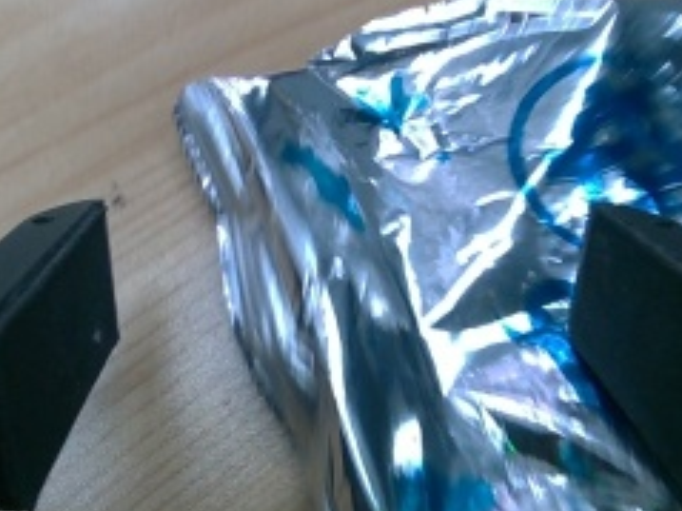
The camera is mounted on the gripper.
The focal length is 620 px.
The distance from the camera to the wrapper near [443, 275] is 0.094 metres.
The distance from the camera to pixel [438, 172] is 0.102 metres.
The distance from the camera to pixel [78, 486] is 0.104 metres.
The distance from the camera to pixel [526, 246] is 0.098 metres.
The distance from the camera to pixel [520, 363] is 0.091 metres.
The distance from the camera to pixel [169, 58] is 0.135 metres.
